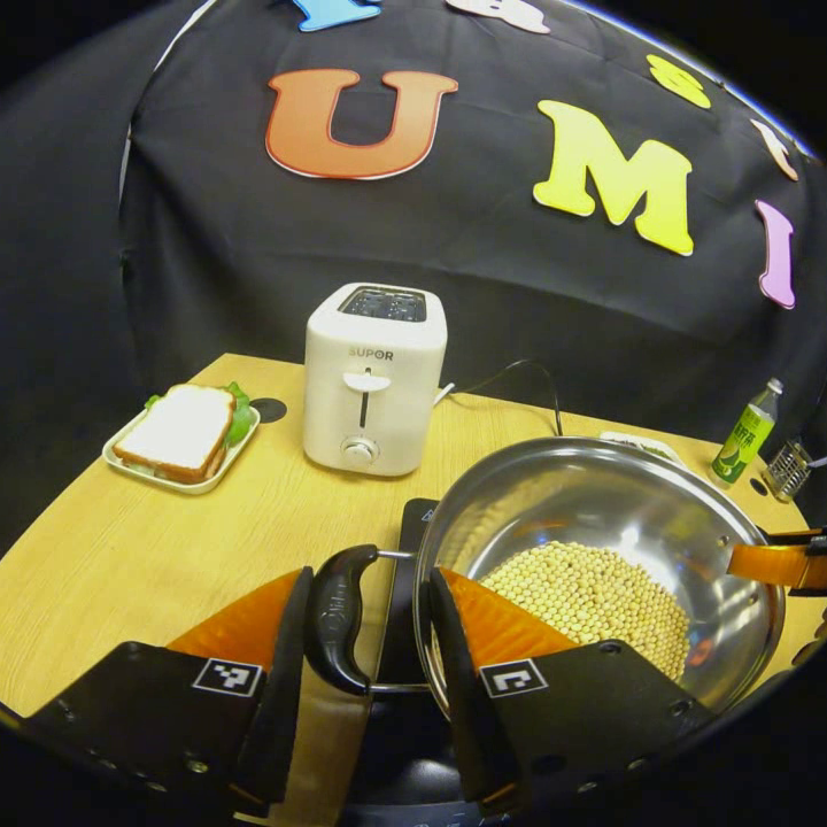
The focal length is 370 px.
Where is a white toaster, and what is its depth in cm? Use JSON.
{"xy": [377, 329], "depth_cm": 28.2}
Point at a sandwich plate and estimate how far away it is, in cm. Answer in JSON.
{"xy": [122, 466], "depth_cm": 27.6}
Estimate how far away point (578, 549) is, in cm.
21.6
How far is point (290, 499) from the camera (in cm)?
30.6
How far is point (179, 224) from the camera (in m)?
0.47
